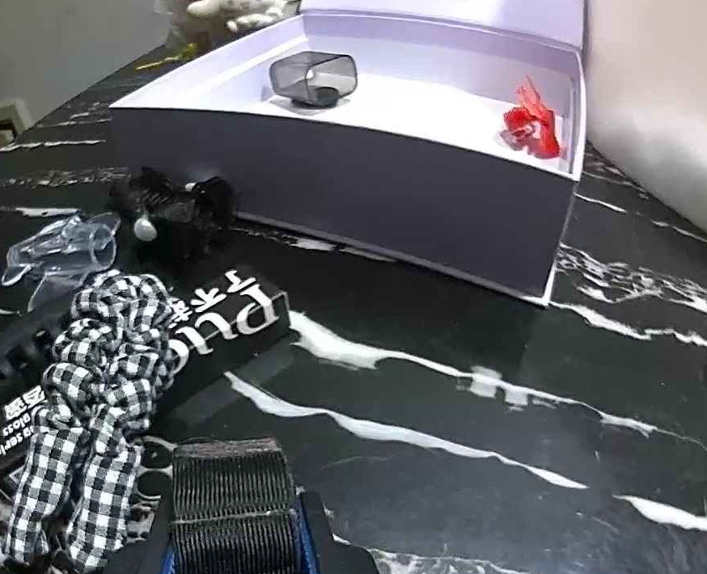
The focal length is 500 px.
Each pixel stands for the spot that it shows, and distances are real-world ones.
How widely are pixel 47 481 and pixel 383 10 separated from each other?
1.257 feet

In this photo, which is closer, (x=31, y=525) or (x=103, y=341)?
(x=31, y=525)

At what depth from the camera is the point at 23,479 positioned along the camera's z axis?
0.105 meters

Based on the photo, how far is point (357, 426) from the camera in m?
0.154

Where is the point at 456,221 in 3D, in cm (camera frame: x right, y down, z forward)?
(4.1, -2.6, 19.3)

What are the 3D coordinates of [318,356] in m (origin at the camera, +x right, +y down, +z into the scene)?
(-0.012, 0.025, 0.176)

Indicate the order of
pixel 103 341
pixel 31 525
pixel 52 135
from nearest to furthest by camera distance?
pixel 31 525 < pixel 103 341 < pixel 52 135

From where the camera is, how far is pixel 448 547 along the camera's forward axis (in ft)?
0.407

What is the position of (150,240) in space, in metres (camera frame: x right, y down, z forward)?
(-0.090, -0.023, 0.211)

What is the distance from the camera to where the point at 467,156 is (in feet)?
0.569

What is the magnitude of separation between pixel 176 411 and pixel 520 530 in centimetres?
11.8

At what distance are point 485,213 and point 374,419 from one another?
0.288ft

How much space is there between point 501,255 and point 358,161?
66 mm

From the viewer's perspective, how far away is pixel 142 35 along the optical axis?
2.235 feet

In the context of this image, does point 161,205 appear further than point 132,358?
Yes

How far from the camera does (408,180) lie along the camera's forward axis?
191mm

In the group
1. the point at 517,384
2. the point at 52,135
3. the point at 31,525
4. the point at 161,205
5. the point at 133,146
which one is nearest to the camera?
the point at 31,525

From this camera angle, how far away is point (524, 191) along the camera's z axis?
0.171 m

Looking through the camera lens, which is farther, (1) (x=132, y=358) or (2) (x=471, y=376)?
(2) (x=471, y=376)

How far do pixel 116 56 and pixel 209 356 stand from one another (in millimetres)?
775

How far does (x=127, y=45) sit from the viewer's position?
2.285 feet

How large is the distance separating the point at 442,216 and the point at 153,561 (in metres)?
0.158

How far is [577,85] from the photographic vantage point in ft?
0.901
